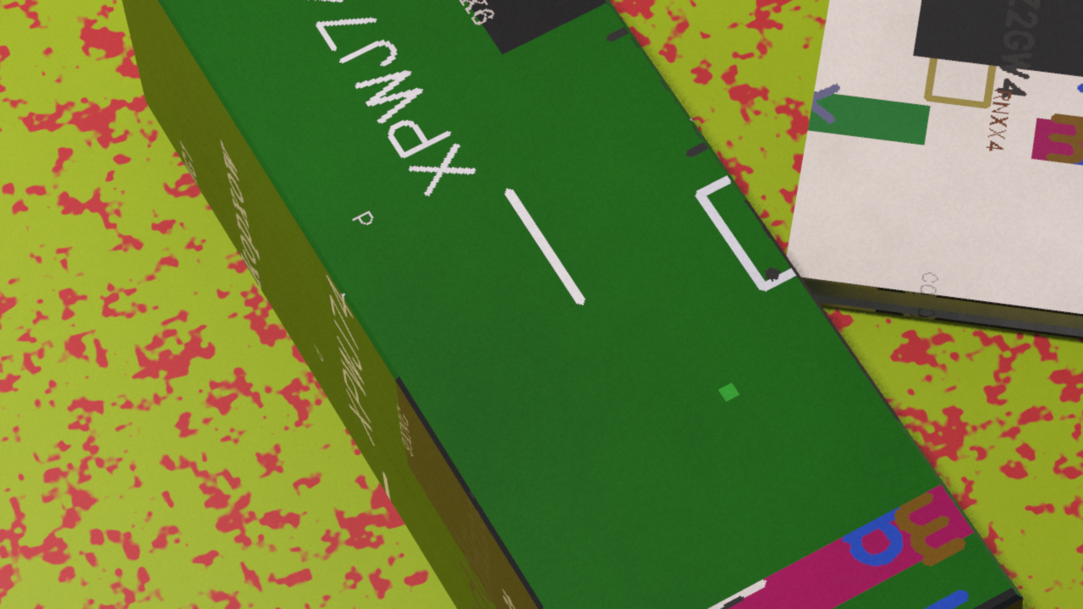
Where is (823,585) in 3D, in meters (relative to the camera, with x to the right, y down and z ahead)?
(0.046, 0.045, 0.668)

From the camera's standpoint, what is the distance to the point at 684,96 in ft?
2.60

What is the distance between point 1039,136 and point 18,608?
0.21 m

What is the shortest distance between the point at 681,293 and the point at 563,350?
23 mm

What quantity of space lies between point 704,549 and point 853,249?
10.9cm

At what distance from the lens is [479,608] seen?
0.72 meters

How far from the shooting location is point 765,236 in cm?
70.0

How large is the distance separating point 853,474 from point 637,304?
48mm

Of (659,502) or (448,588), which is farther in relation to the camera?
(448,588)

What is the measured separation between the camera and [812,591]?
2.190 feet

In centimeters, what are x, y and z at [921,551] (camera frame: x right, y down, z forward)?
(6.2, 4.0, 67.0)

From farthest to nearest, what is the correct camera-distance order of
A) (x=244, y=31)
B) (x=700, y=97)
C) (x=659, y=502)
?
(x=700, y=97) > (x=244, y=31) > (x=659, y=502)

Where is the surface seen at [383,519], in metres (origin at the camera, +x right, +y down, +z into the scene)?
(-0.029, 0.039, 0.751)

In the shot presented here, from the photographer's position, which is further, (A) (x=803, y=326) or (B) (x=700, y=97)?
(B) (x=700, y=97)

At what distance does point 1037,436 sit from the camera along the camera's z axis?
2.474 ft

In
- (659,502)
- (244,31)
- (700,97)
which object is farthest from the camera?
(700,97)

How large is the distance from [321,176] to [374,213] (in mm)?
12

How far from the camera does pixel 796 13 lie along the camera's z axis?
0.80 m

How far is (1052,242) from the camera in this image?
0.76 m

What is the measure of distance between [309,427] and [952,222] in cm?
12.5

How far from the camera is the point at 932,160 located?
2.535ft

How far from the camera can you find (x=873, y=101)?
78.0 cm
